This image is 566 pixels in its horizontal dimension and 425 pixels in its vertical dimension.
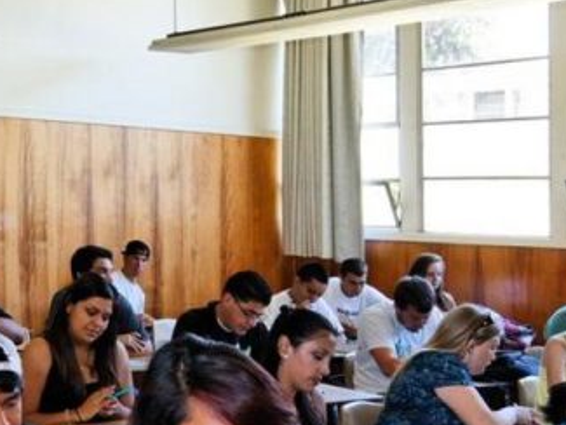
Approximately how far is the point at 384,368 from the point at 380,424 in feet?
7.48

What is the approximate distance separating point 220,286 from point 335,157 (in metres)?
1.54

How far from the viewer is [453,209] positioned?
10.9 m

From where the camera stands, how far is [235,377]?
6.53 feet

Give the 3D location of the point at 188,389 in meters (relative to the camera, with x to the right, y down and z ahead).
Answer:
(-0.15, 0.29, 1.98)

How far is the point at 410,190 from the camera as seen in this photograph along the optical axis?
11.1m

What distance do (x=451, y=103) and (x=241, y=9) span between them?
2.05 m

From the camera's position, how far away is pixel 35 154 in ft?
31.4

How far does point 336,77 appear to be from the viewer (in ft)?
36.3

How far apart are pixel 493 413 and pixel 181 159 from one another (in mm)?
6295

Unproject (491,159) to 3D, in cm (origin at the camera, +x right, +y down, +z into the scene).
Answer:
(173, -43, 1059)

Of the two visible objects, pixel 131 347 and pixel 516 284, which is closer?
pixel 131 347

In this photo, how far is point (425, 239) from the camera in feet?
35.5

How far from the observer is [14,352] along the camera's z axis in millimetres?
2785

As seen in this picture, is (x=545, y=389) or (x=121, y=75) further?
(x=121, y=75)

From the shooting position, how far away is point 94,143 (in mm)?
10027

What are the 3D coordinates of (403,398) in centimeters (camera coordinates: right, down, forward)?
(46, 72, 475)

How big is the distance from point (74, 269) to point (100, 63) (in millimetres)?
2491

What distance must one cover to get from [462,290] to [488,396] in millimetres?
3844

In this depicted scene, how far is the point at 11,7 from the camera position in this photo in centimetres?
937

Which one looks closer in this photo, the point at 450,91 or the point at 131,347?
the point at 131,347

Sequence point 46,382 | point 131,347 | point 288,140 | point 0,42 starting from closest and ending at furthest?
1. point 46,382
2. point 131,347
3. point 0,42
4. point 288,140

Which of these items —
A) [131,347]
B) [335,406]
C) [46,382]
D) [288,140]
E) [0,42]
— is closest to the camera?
[46,382]
